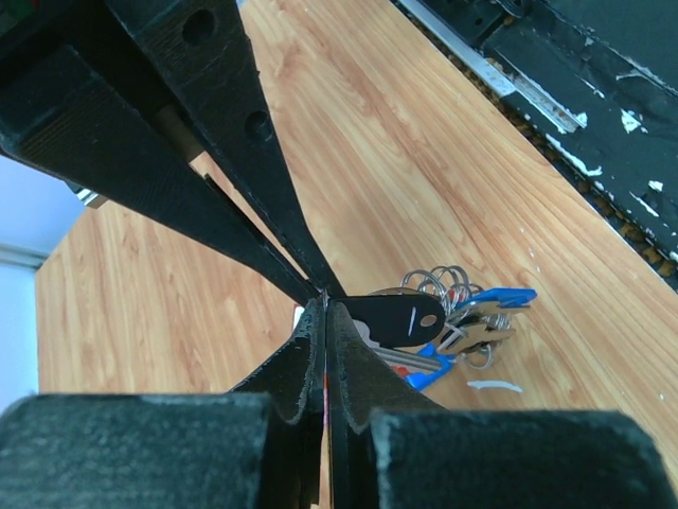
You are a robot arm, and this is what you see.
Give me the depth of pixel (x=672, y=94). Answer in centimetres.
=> 26.5
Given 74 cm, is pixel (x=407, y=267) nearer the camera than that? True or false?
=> true
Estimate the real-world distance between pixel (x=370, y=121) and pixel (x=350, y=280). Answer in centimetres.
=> 14.2
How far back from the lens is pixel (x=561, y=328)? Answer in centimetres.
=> 27.0
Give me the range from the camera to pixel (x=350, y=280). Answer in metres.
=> 0.372
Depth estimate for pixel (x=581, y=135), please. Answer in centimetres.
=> 29.2
